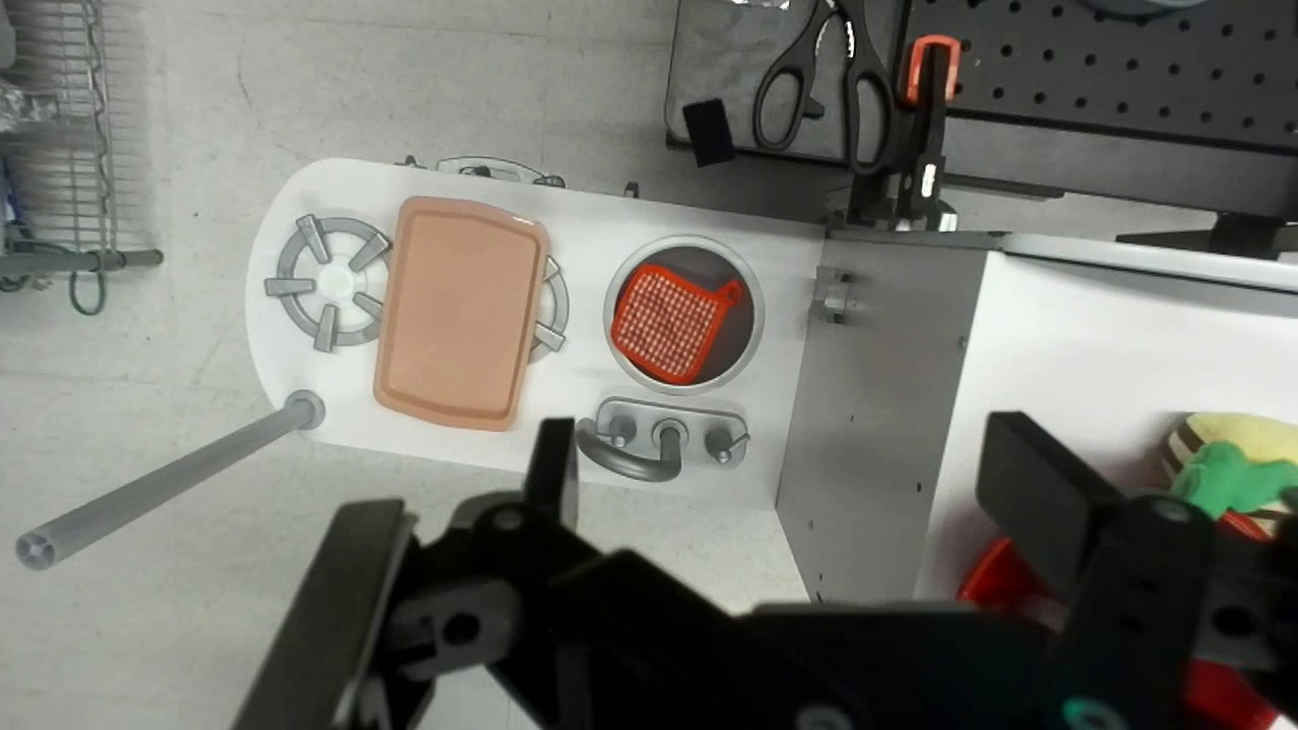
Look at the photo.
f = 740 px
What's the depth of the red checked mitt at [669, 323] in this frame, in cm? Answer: 79.5
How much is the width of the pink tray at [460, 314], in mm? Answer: 154
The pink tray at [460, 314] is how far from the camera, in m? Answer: 0.758
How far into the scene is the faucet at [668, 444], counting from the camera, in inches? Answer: 28.9
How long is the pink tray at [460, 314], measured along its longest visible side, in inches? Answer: 9.1
